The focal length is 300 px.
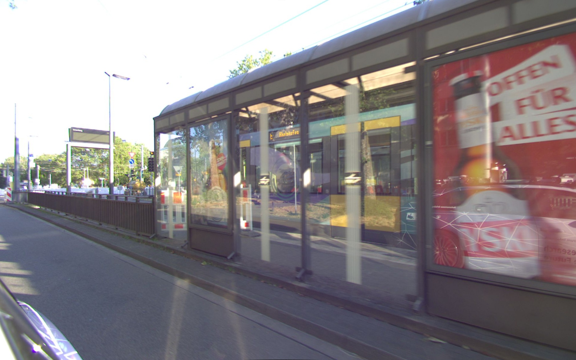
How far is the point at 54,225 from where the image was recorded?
10442 millimetres

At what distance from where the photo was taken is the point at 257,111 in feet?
15.9

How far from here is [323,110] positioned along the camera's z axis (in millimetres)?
5308

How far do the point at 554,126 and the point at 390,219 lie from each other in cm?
364

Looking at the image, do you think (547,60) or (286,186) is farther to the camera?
(286,186)

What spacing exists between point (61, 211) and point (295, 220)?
10.7m

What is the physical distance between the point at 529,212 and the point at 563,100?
0.79 m

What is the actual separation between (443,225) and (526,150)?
9.85ft

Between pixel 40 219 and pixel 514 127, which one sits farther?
pixel 40 219

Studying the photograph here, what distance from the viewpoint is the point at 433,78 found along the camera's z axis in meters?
2.60

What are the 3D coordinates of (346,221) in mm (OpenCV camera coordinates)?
(1287, 843, 6093)

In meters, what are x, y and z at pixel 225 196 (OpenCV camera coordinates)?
(-0.92, 0.26, 4.73)

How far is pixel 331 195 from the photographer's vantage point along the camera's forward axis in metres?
6.45

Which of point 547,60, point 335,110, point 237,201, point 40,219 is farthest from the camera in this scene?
point 40,219

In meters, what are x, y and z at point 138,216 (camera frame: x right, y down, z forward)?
(-3.38, 0.85, 6.99)

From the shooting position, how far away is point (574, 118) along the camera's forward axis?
2036 millimetres

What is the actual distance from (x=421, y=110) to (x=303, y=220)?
4636mm

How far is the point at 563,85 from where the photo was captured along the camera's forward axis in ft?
6.81

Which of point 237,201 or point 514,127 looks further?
point 237,201

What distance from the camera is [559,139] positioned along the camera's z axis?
209cm

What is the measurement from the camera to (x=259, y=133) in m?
4.06

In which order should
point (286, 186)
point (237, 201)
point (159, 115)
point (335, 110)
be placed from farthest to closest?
point (286, 186) > point (159, 115) > point (335, 110) > point (237, 201)

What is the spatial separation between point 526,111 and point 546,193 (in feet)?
1.97
